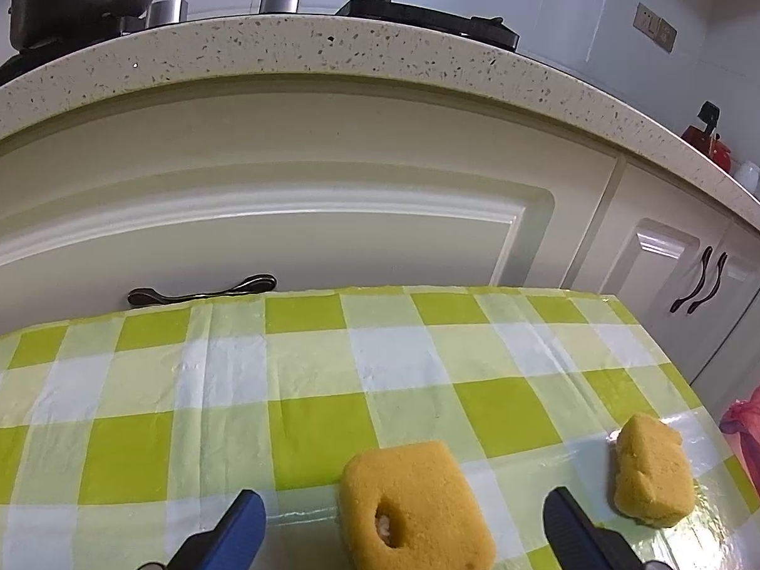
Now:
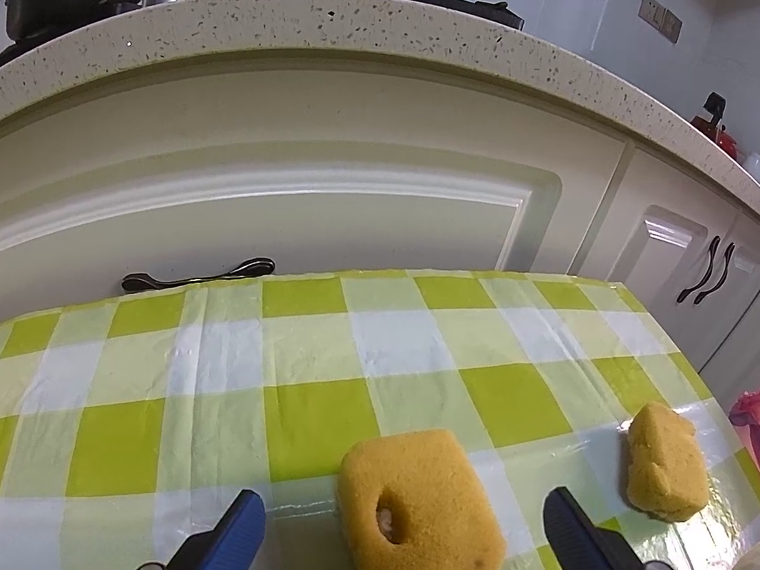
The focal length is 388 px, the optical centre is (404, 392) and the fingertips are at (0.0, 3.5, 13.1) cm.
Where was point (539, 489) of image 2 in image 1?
[531, 495]
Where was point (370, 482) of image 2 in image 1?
[368, 489]
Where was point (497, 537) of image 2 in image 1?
[487, 541]
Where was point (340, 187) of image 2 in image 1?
[340, 206]
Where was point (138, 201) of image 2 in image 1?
[145, 218]
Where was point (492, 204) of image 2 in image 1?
[487, 222]
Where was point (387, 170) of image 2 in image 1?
[385, 190]
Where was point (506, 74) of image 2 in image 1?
[499, 96]
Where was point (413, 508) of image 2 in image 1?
[408, 514]
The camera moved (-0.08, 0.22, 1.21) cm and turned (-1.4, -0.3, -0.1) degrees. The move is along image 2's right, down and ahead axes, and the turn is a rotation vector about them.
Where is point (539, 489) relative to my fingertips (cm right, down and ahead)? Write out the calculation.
Same point in image 1: (531, 495)
Lens distortion: small
With the camera's turn undone = (531, 495) rotated by (1.4, 0.3, 0.1) degrees = (532, 485)
Parallax in x = 532 - 539 = -7 px, too small to triangulate
Estimated depth ≈ 18.6 cm
Right of the camera ≈ 7.0 cm
Down from the camera ≈ 5.0 cm
From the fingertips = (right, down, depth) - fingertips = (7.0, 5.0, 18.6) - (0.0, 3.5, 13.1) = (7.0, 1.5, 5.5) cm
Between the fingers? no
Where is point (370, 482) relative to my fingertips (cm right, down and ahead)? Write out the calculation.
Same point in image 1: (368, 489)
Lens distortion: small
With the camera's turn undone = (368, 489) rotated by (1.4, 0.3, 0.1) degrees = (370, 479)
Parallax in y = 479 - 482 = -3 px, too small to triangulate
Estimated depth ≈ 14.0 cm
Right of the camera = (x - centre x) * depth / focal length = (370 - 404) * 14.0 / 388 = -1.2 cm
Down from the camera = (y - centre y) * depth / focal length = (482 - 392) * 14.0 / 388 = 3.2 cm
From the fingertips = (right, down, depth) - fingertips = (-1.2, 3.2, 14.0) - (0.0, 3.5, 13.1) = (-1.2, -0.3, 0.9) cm
Between the fingers? maybe
